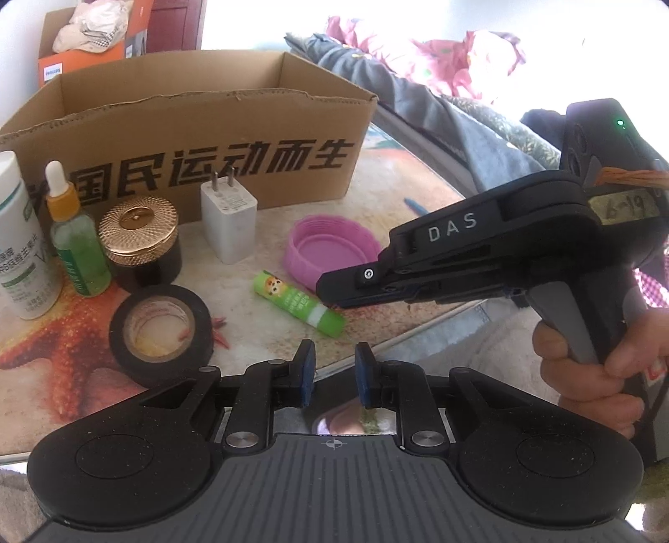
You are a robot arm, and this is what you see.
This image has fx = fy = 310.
From the viewpoint of this photo, the black tape roll at pixel (161, 330) is 166 mm away.
Of the worktop at pixel (376, 176) and the green glue stick at pixel (299, 303), the shallower in depth is the green glue stick.
The photo places the cardboard box at pixel (188, 121) at a depth of 169 mm.
The estimated depth of the pink lid at pixel (330, 247) from the camera is 238 mm.
